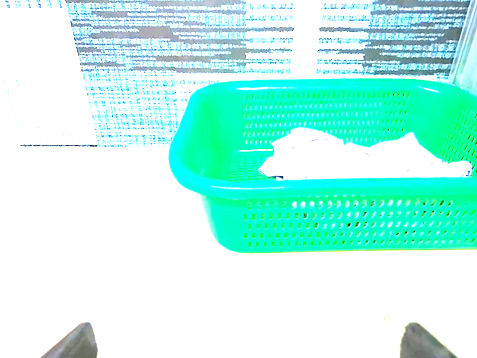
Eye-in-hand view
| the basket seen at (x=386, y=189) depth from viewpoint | 22.7 cm |
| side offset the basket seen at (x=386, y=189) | 10.2 cm to the right |
